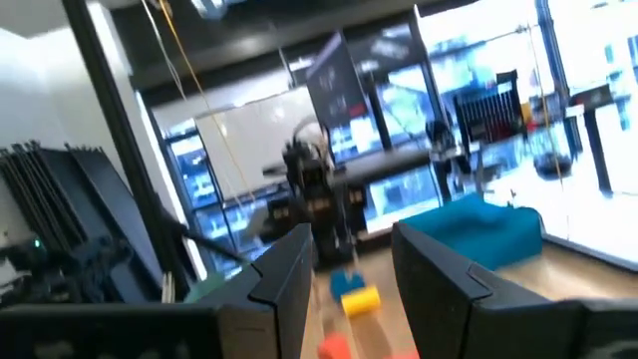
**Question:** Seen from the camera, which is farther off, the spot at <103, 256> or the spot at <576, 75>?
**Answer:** In this photo, of the spot at <103, 256> and the spot at <576, 75>, the more distant one is the spot at <576, 75>.

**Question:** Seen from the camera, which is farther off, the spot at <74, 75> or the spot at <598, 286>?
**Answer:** In this photo, of the spot at <74, 75> and the spot at <598, 286>, the more distant one is the spot at <74, 75>.

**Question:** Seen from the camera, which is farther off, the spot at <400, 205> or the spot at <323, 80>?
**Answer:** In this photo, of the spot at <400, 205> and the spot at <323, 80>, the more distant one is the spot at <400, 205>.

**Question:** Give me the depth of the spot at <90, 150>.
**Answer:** The spot at <90, 150> sits 9.6 feet from the camera.

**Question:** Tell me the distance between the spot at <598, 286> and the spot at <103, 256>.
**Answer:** The segment joining the spot at <598, 286> and the spot at <103, 256> has a length of 3.4 feet.

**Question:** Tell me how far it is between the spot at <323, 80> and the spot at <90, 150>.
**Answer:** The spot at <90, 150> lies at a distance from the spot at <323, 80> of about 8.5 feet.

